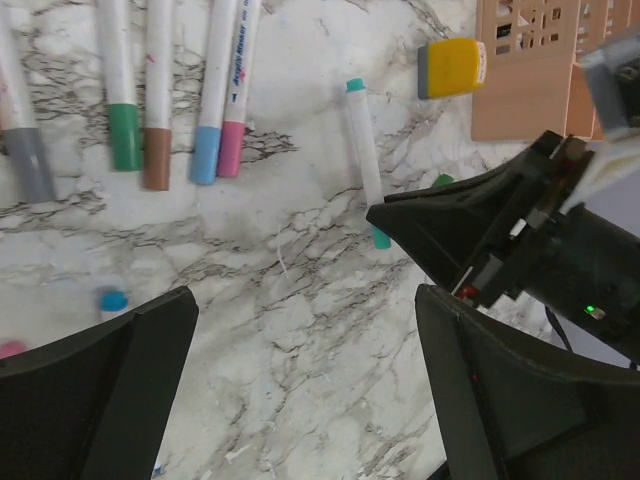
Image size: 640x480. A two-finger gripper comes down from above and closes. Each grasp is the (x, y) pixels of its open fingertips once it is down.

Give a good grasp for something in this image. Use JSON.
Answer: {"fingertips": [[445, 105], [448, 34]]}

